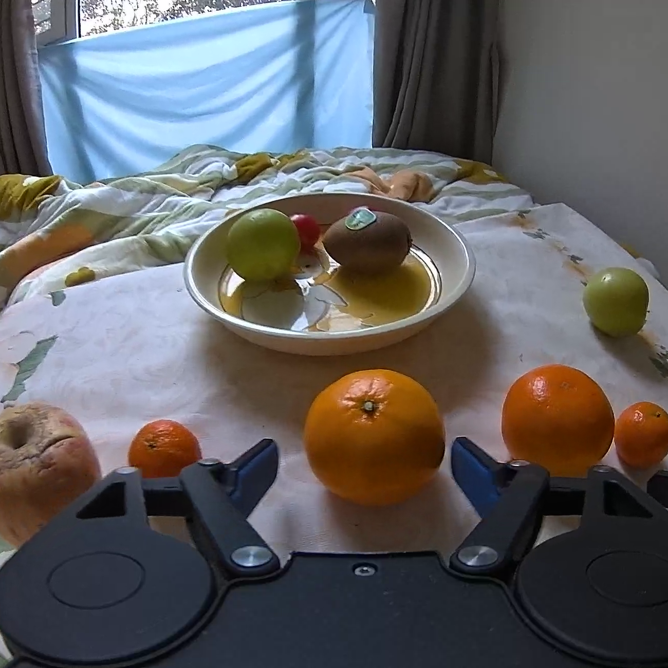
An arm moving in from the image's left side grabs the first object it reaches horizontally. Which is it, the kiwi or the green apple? the green apple
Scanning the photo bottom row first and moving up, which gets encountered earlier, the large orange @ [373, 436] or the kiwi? the large orange
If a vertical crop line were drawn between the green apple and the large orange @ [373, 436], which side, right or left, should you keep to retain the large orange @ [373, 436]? right
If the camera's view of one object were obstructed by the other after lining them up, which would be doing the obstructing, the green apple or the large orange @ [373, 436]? the large orange
